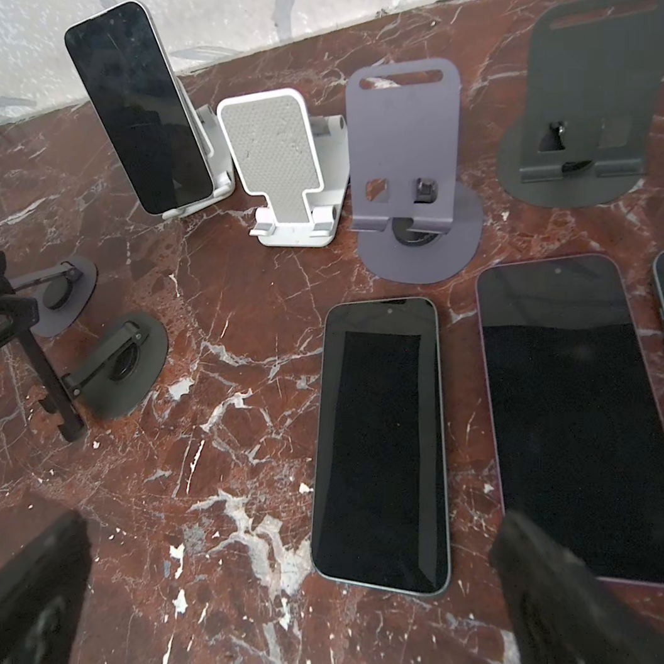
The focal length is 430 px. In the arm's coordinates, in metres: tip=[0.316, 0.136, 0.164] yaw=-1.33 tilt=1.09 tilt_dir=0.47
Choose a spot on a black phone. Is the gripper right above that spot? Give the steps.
Black phone: pixel (379, 539)
Where the gripper would land: (403, 560)
Offset right in the picture ≈ -0.010 m
Offset up in the picture ≈ 0.009 m
Picture right, in the arm's axes = (cos(yaw), sin(yaw)) = (cos(-1.33), sin(-1.33)) = (0.238, -0.971)
Picture up, in the arm's axes = (-sin(yaw), cos(yaw)) = (0.971, 0.238)
Move = offset right · picture right + offset up · picture up = -0.010 · (0.238, -0.971) + 0.009 · (0.971, 0.238) = (0.006, 0.012) m
Goal = tip + move = (0.316, 0.136) + (0.006, 0.012) = (0.322, 0.148) m
Distance to move = √(0.006² + 0.012²) = 0.013 m
Lined up (within 0.02 m)? 0.013 < 0.02, so yes
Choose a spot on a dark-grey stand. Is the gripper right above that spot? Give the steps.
Dark-grey stand: pixel (572, 151)
Where the gripper would land: (403, 560)
Offset right in the picture ≈ 0.129 m
Offset up in the picture ≈ 0.181 m
Picture right, in the arm's axes = (cos(yaw), sin(yaw)) = (cos(-1.33), sin(-1.33)) = (0.238, -0.971)
Picture up, in the arm's axes = (-sin(yaw), cos(yaw)) = (0.971, 0.238)
Move = offset right · picture right + offset up · picture up = 0.129 · (0.238, -0.971) + 0.181 · (0.971, 0.238) = (0.206, -0.082) m
Goal = tip + move = (0.316, 0.136) + (0.206, -0.082) = (0.522, 0.054) m
Distance to move = √(0.206² + (-0.082)²) = 0.222 m
Lined up (within 0.02 m)? 0.222 ≥ 0.02, so no
